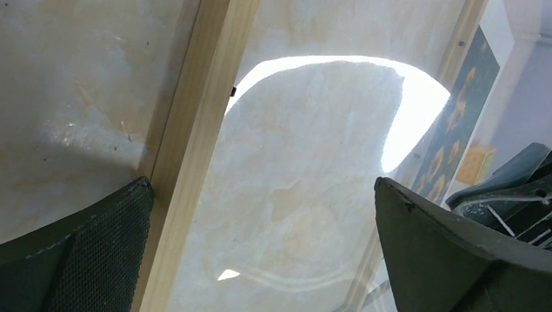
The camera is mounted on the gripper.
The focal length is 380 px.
### is the point at 122,144 more distant from the lens than the point at 384,10
No.

### Estimate how far from the lens the point at 465,58 is.
Depth: 443mm.

### Give the depth of the point at 188,274 relative to the camera.
Around 198mm.

### Depth to the point at 208,307, please.
Somewhere near 225mm.

